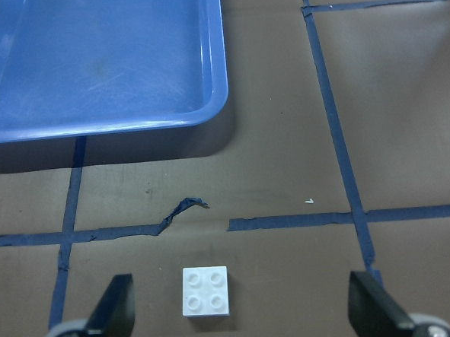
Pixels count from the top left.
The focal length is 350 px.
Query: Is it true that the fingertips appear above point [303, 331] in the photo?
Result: yes
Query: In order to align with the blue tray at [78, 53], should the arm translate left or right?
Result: left
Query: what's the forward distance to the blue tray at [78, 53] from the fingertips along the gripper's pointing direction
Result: 20.7 centimeters
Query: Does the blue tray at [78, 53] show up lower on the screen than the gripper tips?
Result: no
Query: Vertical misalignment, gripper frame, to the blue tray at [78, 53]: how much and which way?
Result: 13.6 centimeters up
